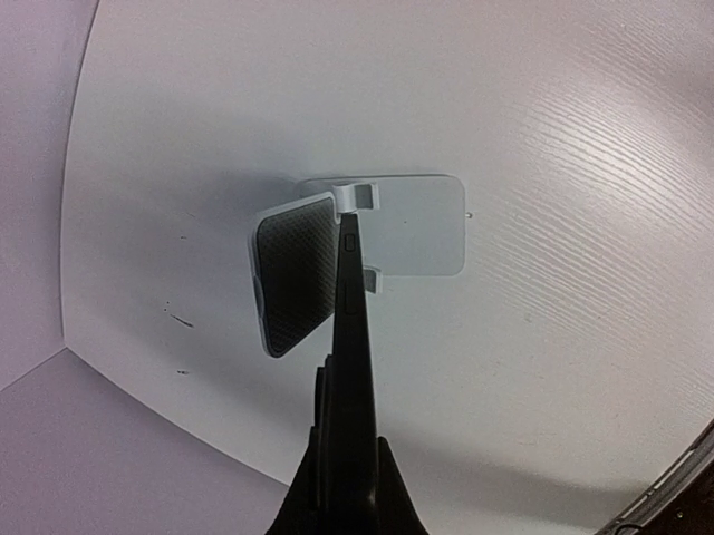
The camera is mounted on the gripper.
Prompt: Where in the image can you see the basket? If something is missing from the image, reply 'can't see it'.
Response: can't see it

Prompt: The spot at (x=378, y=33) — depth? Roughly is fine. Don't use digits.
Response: Twenty-one centimetres

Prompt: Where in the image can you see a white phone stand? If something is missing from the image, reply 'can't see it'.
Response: (x=414, y=222)

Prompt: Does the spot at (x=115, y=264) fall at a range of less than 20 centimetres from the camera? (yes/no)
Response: No

